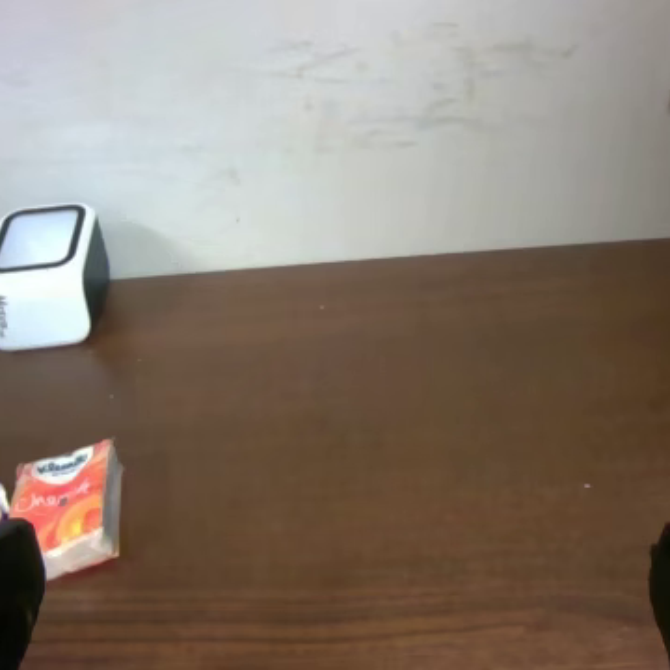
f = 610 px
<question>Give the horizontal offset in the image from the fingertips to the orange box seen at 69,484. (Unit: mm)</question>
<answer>147 millimeters left.</answer>
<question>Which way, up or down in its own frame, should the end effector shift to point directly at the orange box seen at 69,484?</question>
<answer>Down.</answer>
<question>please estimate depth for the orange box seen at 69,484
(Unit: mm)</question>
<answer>Approximately 326 millimeters.</answer>
